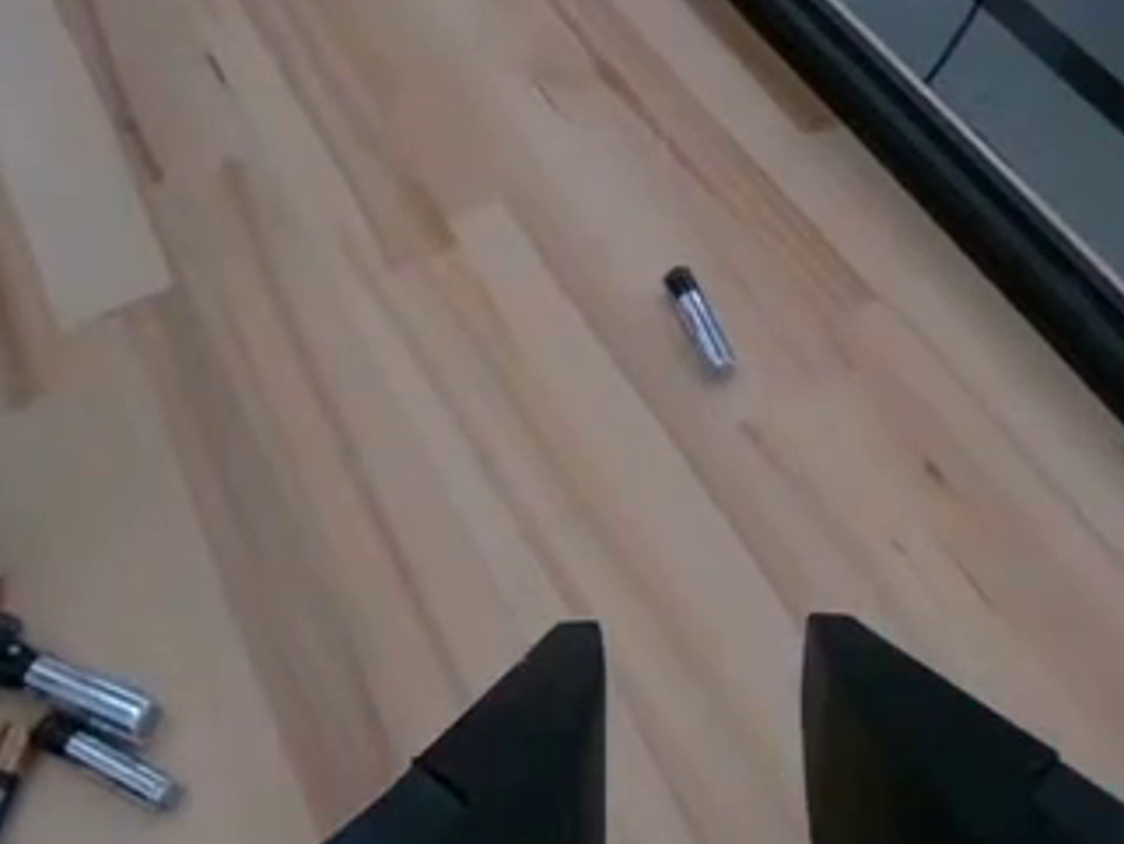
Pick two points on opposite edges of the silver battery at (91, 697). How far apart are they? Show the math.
Real size: about 4.1 cm
Edge pixels: (24, 669), (156, 725)
Size in the image = sqrt((156 - 24)^2 + (725 - 669)^2) = 143 px
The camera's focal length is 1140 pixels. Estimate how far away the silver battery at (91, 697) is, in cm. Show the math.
Distance = focal length * real size / size in the image = 1140 * 4.1 / 143 = 32.7 cm
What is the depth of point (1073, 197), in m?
1.546
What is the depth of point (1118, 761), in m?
0.307
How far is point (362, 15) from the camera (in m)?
0.474
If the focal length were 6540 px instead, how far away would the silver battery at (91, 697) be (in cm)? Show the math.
Distance = focal length * real size / size in the image = 6540 * 4.1 / 143 = 187.5 cm
